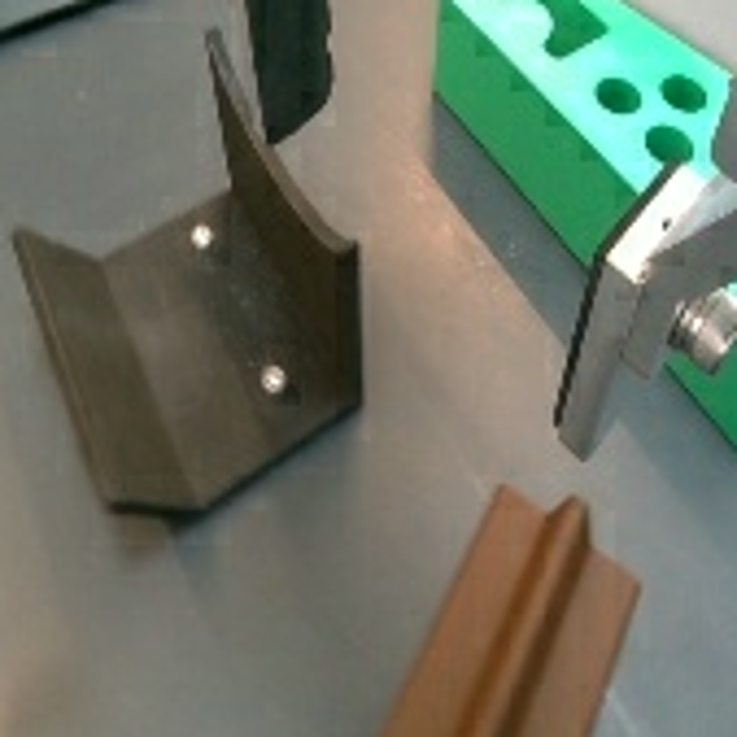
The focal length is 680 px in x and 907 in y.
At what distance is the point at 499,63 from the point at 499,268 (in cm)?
7.7

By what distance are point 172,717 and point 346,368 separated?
117 millimetres

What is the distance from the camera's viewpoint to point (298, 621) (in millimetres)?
254

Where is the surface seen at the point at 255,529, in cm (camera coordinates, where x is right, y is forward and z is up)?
(-4.5, 27.1, -4.8)

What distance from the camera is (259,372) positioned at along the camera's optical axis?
29.8 cm

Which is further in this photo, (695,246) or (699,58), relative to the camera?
(699,58)

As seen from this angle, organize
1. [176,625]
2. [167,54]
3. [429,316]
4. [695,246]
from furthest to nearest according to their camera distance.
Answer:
[167,54] → [429,316] → [176,625] → [695,246]

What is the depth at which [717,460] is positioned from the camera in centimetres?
28.1

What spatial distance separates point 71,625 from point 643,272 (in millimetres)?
228

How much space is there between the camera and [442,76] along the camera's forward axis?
38.3 centimetres

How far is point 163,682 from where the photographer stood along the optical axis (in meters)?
0.245

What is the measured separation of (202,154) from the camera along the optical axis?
0.374 metres

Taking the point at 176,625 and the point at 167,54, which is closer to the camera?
the point at 176,625

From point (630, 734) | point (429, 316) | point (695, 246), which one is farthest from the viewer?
point (429, 316)

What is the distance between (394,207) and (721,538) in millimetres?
192

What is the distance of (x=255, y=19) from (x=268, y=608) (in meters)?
0.158

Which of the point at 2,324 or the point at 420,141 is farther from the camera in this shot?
the point at 420,141

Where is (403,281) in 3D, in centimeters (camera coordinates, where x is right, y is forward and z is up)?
(1.7, 33.0, 3.2)

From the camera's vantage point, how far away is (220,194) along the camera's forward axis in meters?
0.348

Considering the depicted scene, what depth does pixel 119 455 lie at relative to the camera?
0.830 ft

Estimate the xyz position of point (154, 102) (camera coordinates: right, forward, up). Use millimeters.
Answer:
(-122, 394, 115)

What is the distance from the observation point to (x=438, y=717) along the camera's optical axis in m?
0.203
